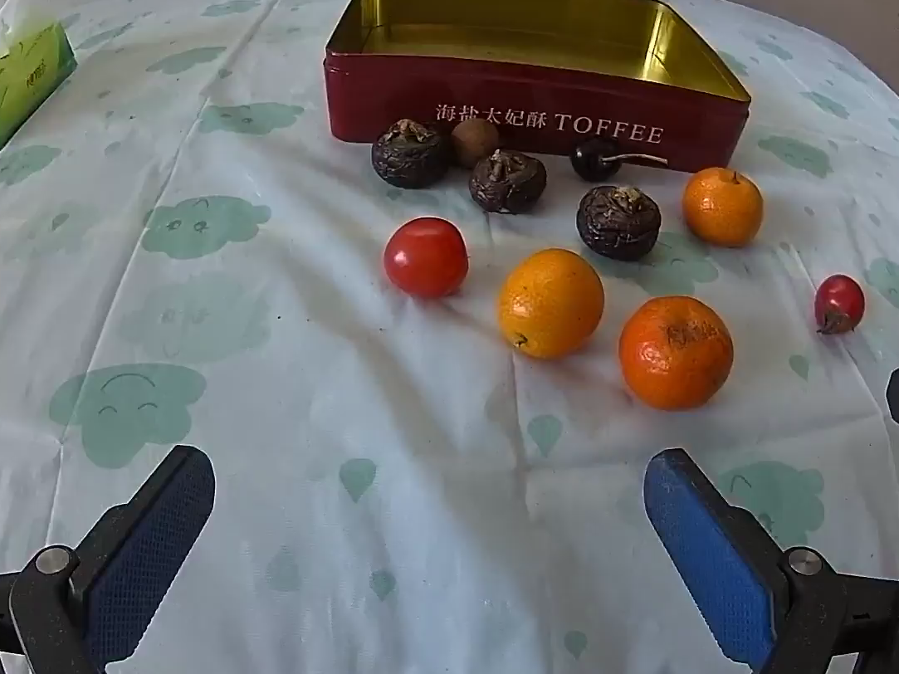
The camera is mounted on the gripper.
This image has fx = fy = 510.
A gripper closing on the small brown fruit at (x=409, y=157) needs an opening of about 37 millimeters.
The span of the small orange at (x=552, y=299) from edge to edge is 39 millimeters.
The distance from the camera to the green tissue pack at (x=36, y=66) is 299 millimeters.
